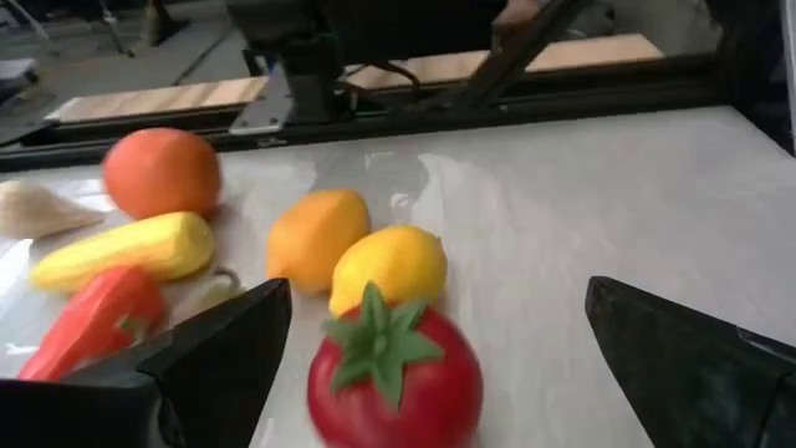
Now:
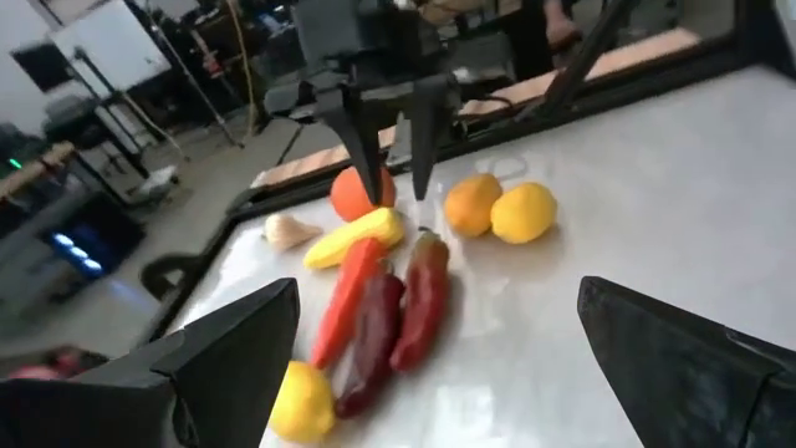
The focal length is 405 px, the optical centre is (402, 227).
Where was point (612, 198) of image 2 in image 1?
[529, 266]
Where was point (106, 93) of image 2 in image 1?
out of view
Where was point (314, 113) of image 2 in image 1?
out of view
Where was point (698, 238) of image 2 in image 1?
hidden
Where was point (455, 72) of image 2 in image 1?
out of view
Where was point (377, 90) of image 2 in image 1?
out of view
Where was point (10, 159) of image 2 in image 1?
out of view
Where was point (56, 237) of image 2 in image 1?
out of view
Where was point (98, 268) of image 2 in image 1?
out of view
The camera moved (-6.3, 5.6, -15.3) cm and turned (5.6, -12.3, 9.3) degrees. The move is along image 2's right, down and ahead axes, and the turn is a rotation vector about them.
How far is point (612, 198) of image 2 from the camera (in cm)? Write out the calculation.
In image 1: (529, 266)
Lens distortion: small
Corrected for the turn = (529, 266) rotated by (-5.6, 12.3, -9.3) degrees = (644, 281)
Shift in y = 281 − 198 = 83 px
Pixels from centre = 281 − 227 = 54 px
Depth = (focal length × move down − pixels from centre × move ahead) ÷ shift = (405 × 5.6 − 54 × (-15.3)) ÷ 83 = (2268 − (-826.2)) ÷ 83 = 3094.2 ÷ 83 = 37.3 cm
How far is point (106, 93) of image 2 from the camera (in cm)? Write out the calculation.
In image 1: out of view, so can't triangulate
Depth by eye ≈ 363.5 cm
